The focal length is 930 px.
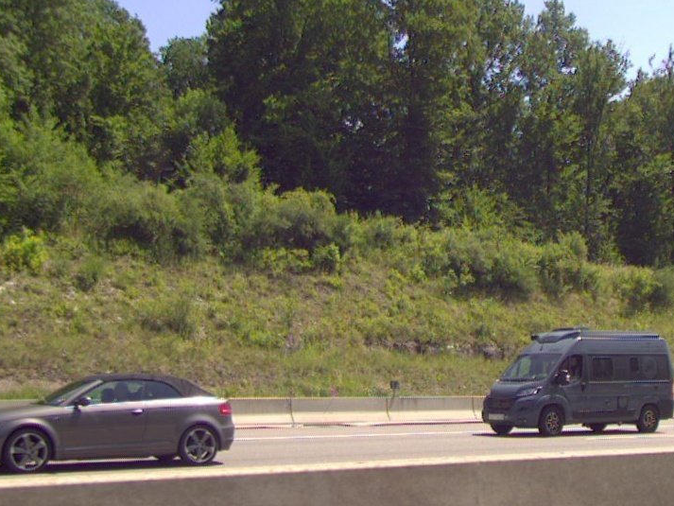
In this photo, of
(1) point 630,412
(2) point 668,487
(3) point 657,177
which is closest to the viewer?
(2) point 668,487

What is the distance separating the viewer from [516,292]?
45.8 m

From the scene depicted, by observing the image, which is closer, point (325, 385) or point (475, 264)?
point (325, 385)

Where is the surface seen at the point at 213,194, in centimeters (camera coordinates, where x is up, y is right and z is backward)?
(244, -543, -4152)

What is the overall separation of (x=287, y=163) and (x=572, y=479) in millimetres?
52295

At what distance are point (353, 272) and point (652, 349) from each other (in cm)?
1876

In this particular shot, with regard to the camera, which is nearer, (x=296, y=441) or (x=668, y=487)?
(x=668, y=487)

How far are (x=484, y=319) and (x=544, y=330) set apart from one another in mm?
2976

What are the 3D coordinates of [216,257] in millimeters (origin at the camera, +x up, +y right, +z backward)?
(-230, -5054, -39259)

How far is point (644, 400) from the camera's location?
964 inches

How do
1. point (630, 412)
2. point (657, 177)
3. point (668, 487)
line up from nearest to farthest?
point (668, 487)
point (630, 412)
point (657, 177)

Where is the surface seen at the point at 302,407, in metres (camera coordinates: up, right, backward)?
(-2.45, -0.57, -15.21)

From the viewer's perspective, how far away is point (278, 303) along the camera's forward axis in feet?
123

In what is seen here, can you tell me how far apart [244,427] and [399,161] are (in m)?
44.1

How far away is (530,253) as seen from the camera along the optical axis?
4803cm

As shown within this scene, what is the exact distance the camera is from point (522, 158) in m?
74.2

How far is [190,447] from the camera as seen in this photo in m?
14.3

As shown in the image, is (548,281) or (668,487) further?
(548,281)

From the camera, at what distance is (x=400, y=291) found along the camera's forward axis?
41.3 meters

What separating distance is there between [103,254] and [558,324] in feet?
69.7

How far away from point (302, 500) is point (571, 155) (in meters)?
78.3

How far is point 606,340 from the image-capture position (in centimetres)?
2409

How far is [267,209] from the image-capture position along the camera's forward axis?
42574mm
